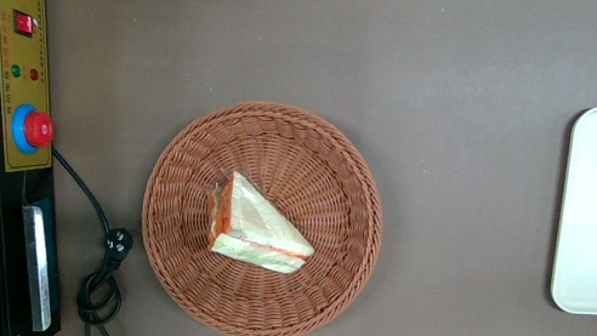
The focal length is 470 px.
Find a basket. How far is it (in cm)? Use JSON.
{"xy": [296, 157], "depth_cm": 59.2}
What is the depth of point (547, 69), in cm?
57.2
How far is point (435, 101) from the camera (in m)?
0.587
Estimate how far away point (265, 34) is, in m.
0.587
